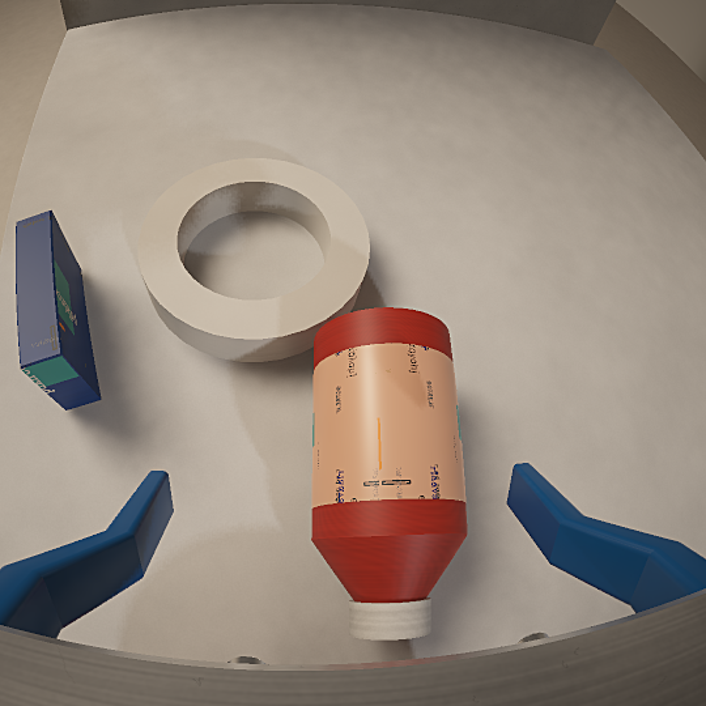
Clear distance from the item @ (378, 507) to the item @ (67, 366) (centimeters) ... 9.6 cm
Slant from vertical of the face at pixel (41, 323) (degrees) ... 90°
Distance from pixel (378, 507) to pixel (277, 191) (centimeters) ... 17.6 cm
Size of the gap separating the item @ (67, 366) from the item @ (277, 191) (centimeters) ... 3.5 cm
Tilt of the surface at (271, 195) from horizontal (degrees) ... 90°
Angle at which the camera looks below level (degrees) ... 62°
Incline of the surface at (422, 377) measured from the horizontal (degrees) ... 13°
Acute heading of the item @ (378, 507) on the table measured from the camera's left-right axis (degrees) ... 89°
